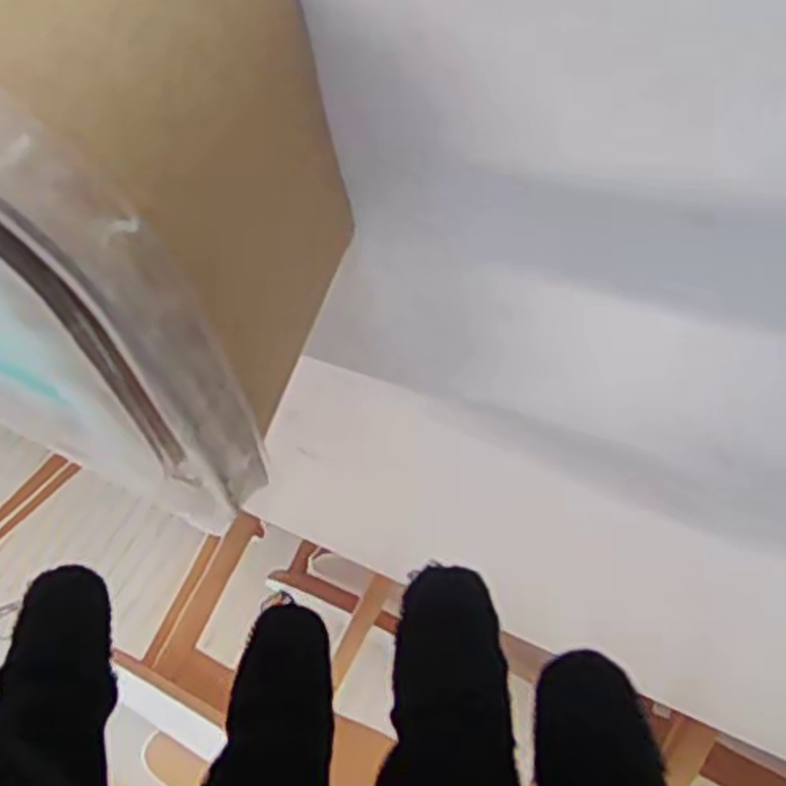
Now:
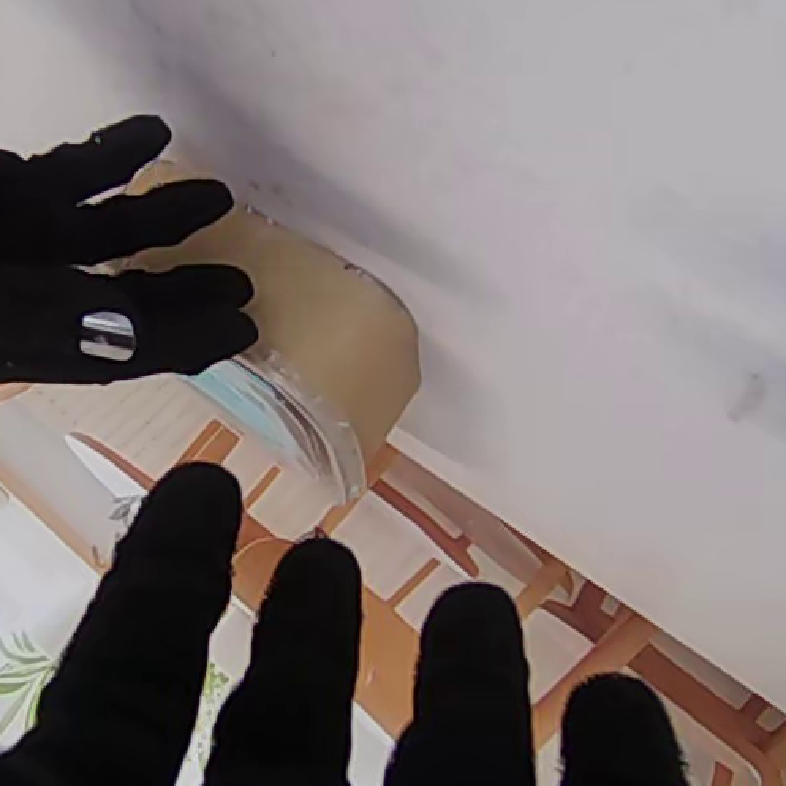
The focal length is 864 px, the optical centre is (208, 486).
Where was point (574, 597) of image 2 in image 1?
hidden
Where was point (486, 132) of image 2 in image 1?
[448, 274]
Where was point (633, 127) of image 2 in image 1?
[646, 249]
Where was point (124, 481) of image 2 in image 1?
hidden
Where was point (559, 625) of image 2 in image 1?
hidden
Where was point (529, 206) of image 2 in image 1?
[516, 348]
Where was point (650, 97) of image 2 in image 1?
[667, 213]
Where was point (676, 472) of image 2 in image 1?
[741, 602]
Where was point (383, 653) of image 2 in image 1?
out of view
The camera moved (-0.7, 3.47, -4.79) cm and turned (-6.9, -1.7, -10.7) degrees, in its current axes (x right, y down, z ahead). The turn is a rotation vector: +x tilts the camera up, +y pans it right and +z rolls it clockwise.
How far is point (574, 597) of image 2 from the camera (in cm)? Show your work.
Same point in image 1: hidden, so can't triangulate
Estimated depth ≈ 49.2 cm
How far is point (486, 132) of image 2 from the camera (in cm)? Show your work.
Same point in image 1: (448, 274)
Lens distortion: small
Corrected for the turn = (448, 274) rotated by (6.9, 1.7, 10.7) degrees = (532, 212)
Parallax in y = 212 − 132 = 80 px
Pixels from centre = 212 − 486 = -274 px
Depth = (focal length × move down − pixels from centre × move ahead) ÷ parallax = (864 × 3.47 − (-274) × (-4.79)) ÷ 80 = (2998.08 − 1312.46) ÷ 80 = 1685.62 ÷ 80 = 21.1 cm
